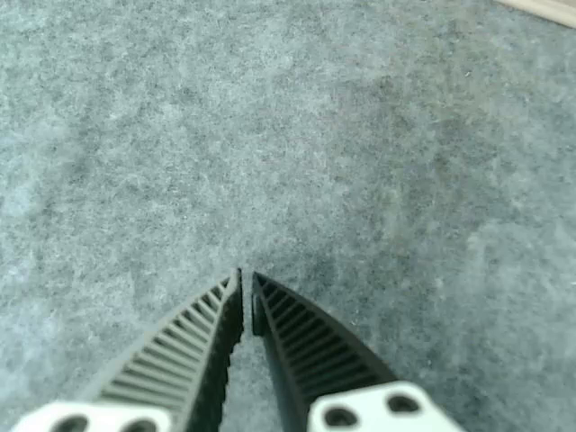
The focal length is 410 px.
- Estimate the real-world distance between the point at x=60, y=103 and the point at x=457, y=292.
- 18 centimetres.
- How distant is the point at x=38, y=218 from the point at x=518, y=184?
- 19 centimetres.
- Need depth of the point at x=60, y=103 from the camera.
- 17 centimetres.
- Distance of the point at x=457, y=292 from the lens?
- 16 centimetres.
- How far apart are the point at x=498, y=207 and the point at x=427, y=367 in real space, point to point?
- 7 centimetres.
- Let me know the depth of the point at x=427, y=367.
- 15 centimetres.
